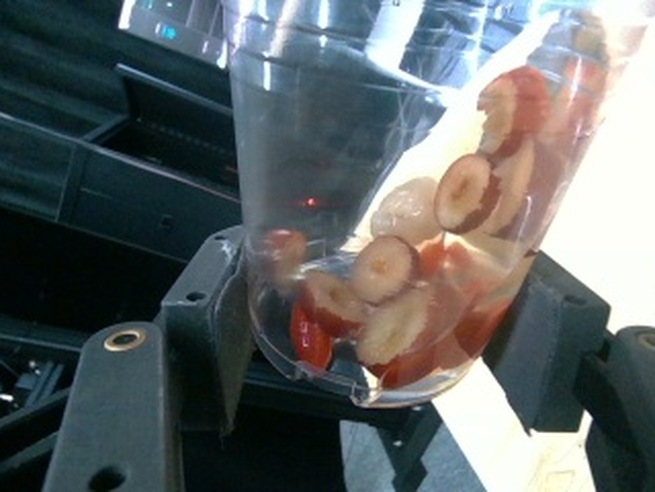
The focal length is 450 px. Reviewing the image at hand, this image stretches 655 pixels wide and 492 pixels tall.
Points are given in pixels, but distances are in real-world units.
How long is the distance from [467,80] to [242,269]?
53 mm

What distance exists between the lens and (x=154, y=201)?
3.960 feet

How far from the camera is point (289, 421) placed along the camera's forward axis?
140.4 centimetres

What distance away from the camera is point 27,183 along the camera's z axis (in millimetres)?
1834

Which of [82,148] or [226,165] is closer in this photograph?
[82,148]

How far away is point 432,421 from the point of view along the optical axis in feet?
4.280

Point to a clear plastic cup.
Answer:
(371, 185)

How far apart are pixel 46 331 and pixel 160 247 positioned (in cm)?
35.6

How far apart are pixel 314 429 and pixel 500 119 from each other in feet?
4.902

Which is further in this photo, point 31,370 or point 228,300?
point 31,370

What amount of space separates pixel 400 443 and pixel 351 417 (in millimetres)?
201

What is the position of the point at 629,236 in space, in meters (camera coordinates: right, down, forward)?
(0.192, -0.006, 0.283)

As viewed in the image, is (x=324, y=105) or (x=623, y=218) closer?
(x=324, y=105)

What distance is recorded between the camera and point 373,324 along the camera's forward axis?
7.8cm

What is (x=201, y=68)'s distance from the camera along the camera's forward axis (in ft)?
5.412

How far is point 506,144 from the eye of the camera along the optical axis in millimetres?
61

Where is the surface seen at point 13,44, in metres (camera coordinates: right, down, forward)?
(-1.165, -0.748, 1.623)

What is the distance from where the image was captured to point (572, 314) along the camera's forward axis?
0.073 meters
